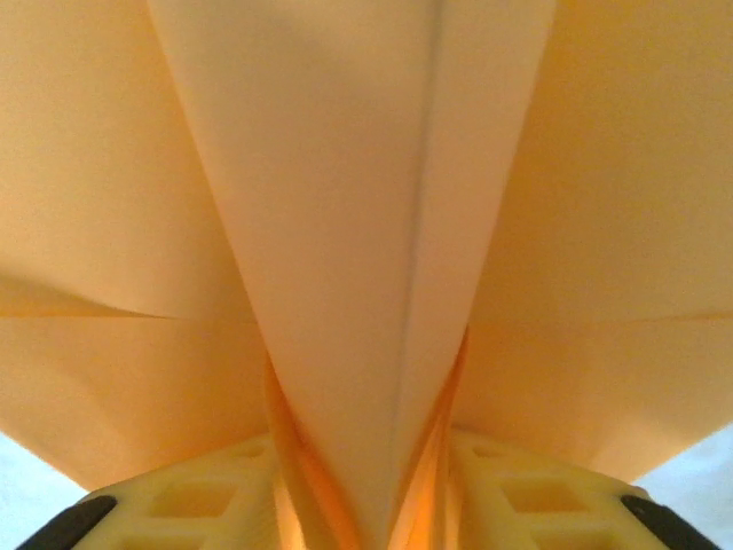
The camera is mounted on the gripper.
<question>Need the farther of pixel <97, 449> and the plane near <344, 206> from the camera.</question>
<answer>pixel <97, 449></answer>
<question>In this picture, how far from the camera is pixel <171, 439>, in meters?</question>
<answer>about 0.088 meters</answer>
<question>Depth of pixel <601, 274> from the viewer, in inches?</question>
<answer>about 3.1 inches</answer>
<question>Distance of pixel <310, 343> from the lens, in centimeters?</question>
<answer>about 7.5 centimeters</answer>
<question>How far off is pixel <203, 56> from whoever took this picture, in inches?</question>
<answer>about 2.5 inches</answer>
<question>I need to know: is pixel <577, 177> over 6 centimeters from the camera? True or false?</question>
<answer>true</answer>
